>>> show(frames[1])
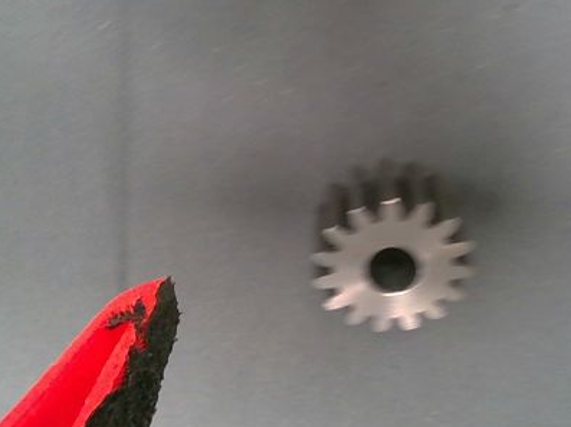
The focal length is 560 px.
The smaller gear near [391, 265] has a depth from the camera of 0.155 metres.
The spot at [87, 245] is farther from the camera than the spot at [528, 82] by 0.040 metres.
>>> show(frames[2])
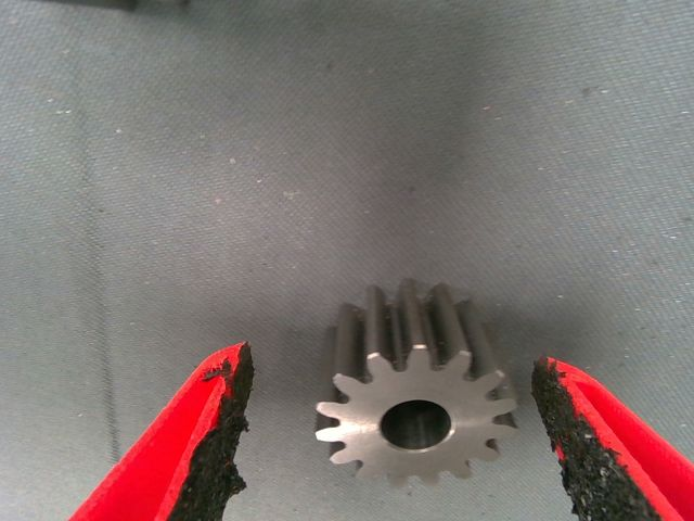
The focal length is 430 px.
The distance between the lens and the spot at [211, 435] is 0.072 metres.
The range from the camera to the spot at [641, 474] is 0.064 metres.
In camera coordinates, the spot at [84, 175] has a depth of 0.091 metres.
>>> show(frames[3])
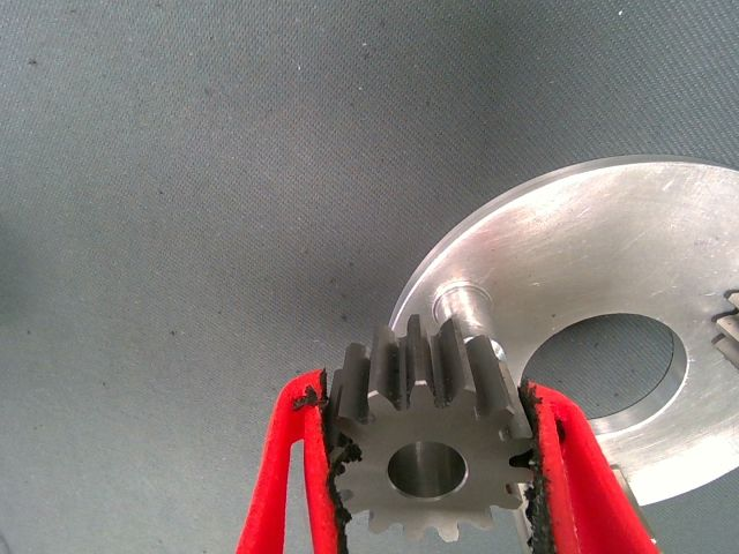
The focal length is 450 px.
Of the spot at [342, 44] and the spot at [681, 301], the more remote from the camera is the spot at [681, 301].
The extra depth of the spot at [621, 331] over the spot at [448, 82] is 0.034 metres.
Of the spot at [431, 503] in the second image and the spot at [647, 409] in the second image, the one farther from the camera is the spot at [431, 503] in the second image.
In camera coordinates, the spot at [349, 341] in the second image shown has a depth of 0.095 metres.
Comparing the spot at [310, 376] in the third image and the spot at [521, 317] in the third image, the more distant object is the spot at [521, 317] in the third image.
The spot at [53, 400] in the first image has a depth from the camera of 0.074 metres.
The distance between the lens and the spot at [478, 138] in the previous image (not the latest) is 0.086 metres.
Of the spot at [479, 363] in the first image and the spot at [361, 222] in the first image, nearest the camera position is the spot at [361, 222] in the first image.
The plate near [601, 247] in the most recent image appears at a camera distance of 0.117 metres.
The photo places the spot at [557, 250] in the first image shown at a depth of 0.173 metres.
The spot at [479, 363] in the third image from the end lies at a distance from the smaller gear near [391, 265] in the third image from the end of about 0.072 metres.
